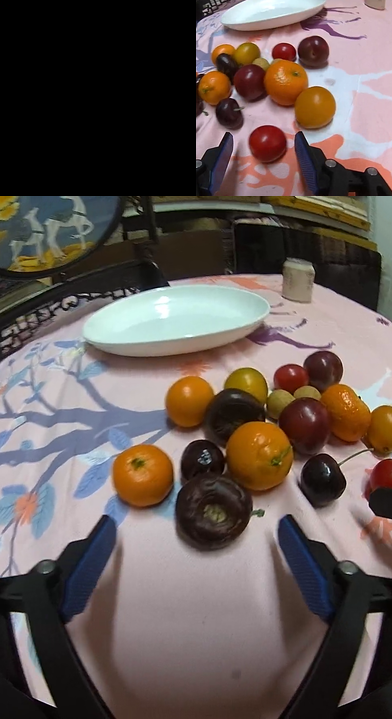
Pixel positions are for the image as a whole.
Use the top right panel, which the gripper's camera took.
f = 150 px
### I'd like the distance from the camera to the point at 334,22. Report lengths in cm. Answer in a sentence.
The camera sees the point at 334,22 at a depth of 26.1 cm.

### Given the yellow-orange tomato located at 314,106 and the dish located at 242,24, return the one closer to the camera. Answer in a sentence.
Looking at the yellow-orange tomato located at 314,106 and the dish located at 242,24, the camera sits closer to the yellow-orange tomato.

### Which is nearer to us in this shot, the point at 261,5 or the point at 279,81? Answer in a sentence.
Between the point at 279,81 and the point at 261,5, the nearer to the camera turns out to be the point at 279,81.

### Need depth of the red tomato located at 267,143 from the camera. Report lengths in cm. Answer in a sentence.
Seen from the camera, the red tomato located at 267,143 lies at a depth of 10.7 cm.

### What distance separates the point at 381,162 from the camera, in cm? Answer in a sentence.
The depth at the point at 381,162 is 10.7 cm.

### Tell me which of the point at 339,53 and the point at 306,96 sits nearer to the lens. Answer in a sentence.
Comparing the point at 339,53 with the point at 306,96, the nearer to the camera is the point at 306,96.

